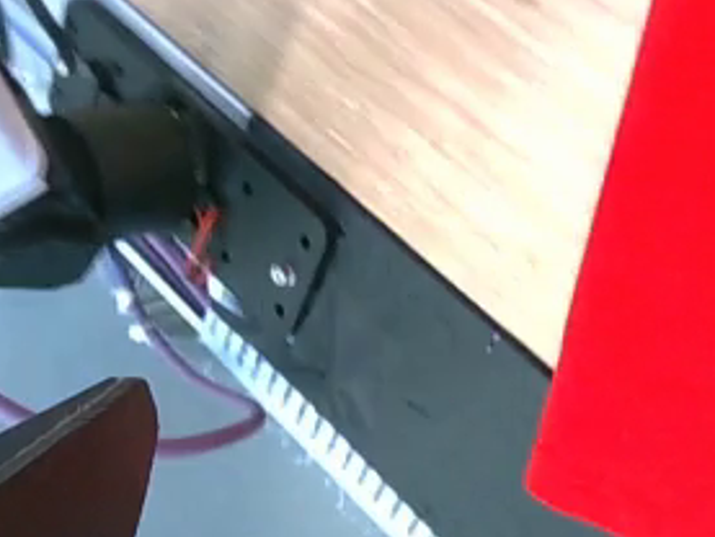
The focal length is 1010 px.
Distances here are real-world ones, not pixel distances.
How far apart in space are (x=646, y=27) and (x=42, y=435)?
257mm

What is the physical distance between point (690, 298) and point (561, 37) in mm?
99

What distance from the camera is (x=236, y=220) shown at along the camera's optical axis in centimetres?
47.5

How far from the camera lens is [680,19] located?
30.9 centimetres

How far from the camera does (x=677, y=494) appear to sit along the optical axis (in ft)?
1.152

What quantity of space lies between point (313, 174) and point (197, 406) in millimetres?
171

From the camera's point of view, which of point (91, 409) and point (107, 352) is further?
point (107, 352)

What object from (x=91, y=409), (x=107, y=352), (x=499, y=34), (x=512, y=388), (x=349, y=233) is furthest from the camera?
(x=107, y=352)

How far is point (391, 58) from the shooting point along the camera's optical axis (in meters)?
0.398

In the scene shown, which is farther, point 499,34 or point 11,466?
point 499,34

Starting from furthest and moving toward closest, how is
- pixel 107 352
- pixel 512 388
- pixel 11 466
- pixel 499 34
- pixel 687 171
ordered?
pixel 107 352, pixel 512 388, pixel 499 34, pixel 687 171, pixel 11 466

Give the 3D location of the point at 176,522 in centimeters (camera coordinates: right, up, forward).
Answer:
(-10.3, -14.7, 59.5)

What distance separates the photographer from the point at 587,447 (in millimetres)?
372

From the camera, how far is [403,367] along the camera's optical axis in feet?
1.425

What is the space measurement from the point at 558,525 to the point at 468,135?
158mm

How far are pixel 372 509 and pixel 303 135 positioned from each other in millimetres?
175

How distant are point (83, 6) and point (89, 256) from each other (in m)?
0.161

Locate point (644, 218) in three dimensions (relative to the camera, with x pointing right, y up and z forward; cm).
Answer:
(9.6, 1.7, 33.3)

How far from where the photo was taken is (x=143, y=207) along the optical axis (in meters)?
0.451

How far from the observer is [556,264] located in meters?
0.369

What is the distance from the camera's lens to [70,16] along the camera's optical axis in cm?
52.3

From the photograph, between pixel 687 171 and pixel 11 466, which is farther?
pixel 687 171

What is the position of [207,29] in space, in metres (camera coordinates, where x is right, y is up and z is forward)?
(-0.067, 0.109, 0.469)
